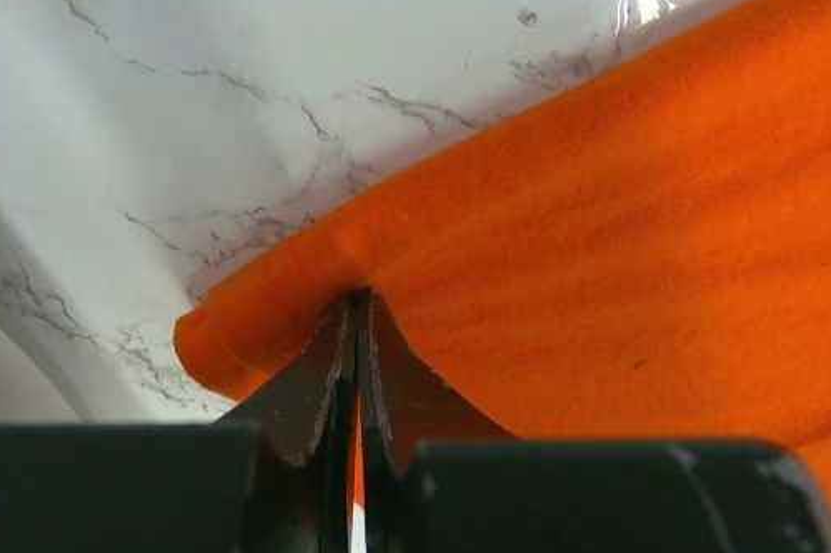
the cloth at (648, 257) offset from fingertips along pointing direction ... 0.7 cm
